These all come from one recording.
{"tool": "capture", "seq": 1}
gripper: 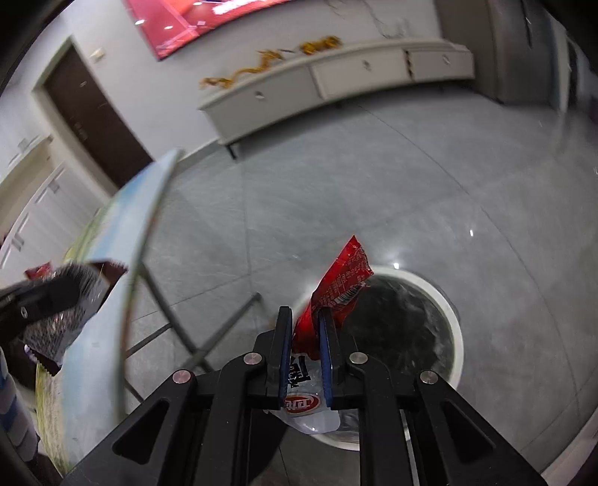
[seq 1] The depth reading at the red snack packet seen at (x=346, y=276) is 13.1 cm.
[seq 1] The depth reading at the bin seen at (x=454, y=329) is 22.6 cm.
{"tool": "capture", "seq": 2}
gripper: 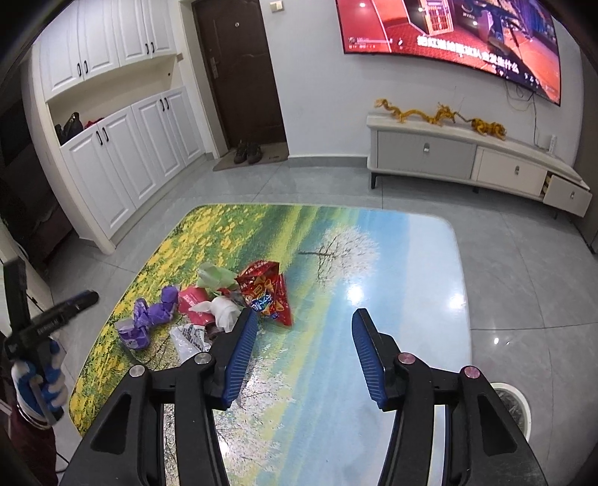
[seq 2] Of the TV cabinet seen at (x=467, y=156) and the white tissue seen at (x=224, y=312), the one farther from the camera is the TV cabinet.
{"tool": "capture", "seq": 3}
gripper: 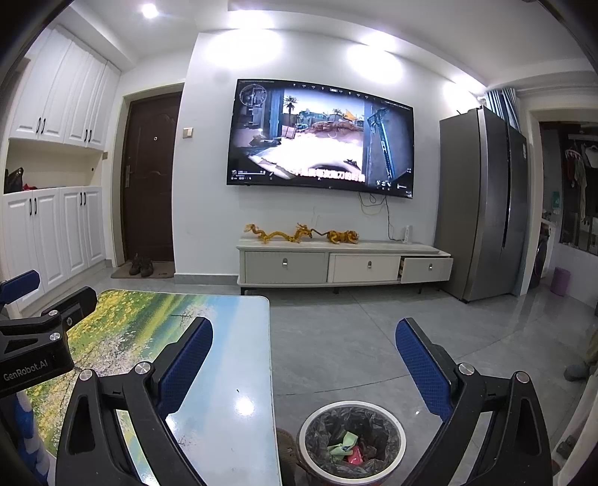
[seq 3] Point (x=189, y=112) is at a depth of 143.5 cm.
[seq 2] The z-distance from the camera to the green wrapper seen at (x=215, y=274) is 27.9 cm.
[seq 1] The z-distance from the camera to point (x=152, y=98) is 100.8 cm.
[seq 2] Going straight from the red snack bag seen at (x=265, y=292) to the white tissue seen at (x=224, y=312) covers 5.5 cm.
